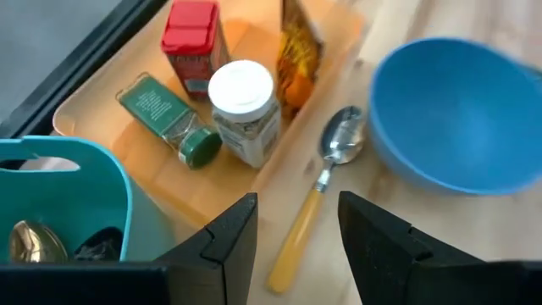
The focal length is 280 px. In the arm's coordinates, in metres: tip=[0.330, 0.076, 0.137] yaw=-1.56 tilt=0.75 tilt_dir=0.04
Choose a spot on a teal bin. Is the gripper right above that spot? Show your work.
Teal bin: at (85, 199)
Where the gripper would land: (290, 240)
Offset right in the picture ≈ -0.180 m
Offset up in the picture ≈ 0.032 m
Picture right, in the arm's axes = (cos(yaw), sin(yaw)) = (cos(-1.56), sin(-1.56)) = (0.011, -1.000)
Picture up, in the arm's axes = (-sin(yaw), cos(yaw)) = (1.000, 0.011)
Move = offset right × picture right + offset up × picture up = -0.180 × (0.011, -1.000) + 0.032 × (1.000, 0.011) = (0.030, 0.180) m
Target = tip + move = (0.330, 0.076) + (0.030, 0.180) = (0.360, 0.256) m
Length of the move = √(0.030² + 0.180²) = 0.182 m
Lined up (within 0.02 m)? 0.182 ≥ 0.02, so no
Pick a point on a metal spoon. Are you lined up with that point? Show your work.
Metal spoon: at (36, 246)
Where the gripper would land: (290, 240)
Offset right in the picture ≈ -0.211 m
Offset up in the picture ≈ -0.007 m
Picture right, in the arm's axes = (cos(yaw), sin(yaw)) = (cos(-1.56), sin(-1.56)) = (0.011, -1.000)
Picture up, in the arm's axes = (-sin(yaw), cos(yaw)) = (1.000, 0.011)
Move = offset right × picture right + offset up × picture up = -0.211 × (0.011, -1.000) + (-0.007) × (1.000, 0.011) = (-0.009, 0.211) m
Target = tip + move = (0.330, 0.076) + (-0.009, 0.211) = (0.321, 0.287) m
Length of the move = √((-0.009)² + 0.211²) = 0.211 m
Lined up (within 0.02 m)? 0.211 ≥ 0.02, so no
